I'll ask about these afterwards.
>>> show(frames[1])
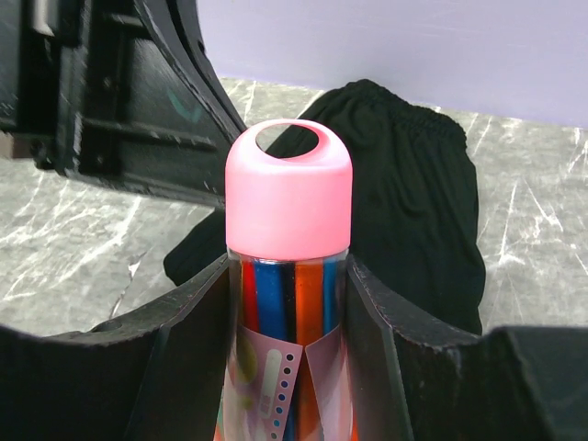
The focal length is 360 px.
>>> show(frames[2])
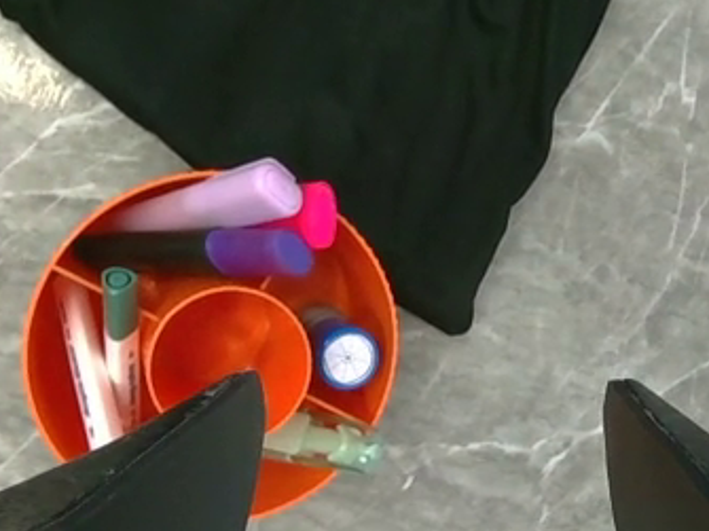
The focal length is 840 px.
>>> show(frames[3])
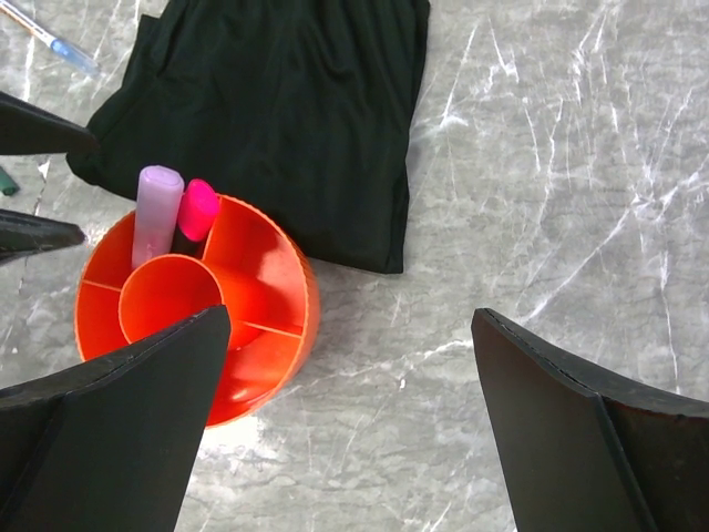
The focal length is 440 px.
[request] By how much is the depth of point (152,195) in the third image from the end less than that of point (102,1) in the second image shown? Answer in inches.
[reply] 9.8 inches
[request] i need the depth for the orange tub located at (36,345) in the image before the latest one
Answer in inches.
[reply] About 13.5 inches
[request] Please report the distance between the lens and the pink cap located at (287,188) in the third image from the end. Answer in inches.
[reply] About 4.1 inches
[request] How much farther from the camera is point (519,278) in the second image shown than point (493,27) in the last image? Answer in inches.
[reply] 3.6 inches
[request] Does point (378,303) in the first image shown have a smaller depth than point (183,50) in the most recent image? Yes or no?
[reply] Yes
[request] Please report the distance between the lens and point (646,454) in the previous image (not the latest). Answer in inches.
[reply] About 4.4 inches
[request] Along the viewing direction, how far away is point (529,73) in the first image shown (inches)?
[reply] About 15.5 inches
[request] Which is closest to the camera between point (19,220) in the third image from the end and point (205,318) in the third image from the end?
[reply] Point (205,318) in the third image from the end
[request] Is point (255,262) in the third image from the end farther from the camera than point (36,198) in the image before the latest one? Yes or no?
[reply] No
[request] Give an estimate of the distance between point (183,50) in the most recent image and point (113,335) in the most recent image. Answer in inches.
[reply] About 9.5 inches
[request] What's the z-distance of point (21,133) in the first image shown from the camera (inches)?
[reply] About 5.1 inches
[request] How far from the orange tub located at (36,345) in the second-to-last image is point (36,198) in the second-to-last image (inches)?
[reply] About 4.1 inches
